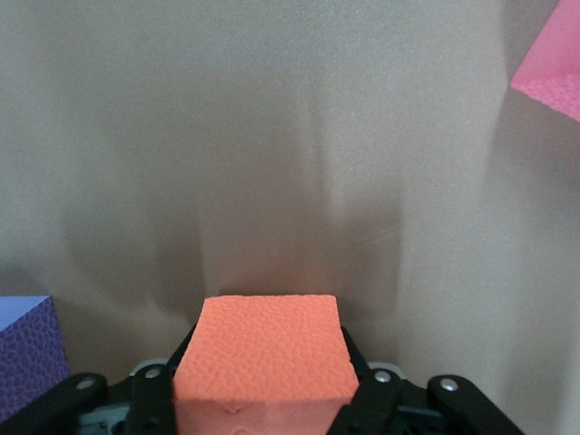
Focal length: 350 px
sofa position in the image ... not found
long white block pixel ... not visible
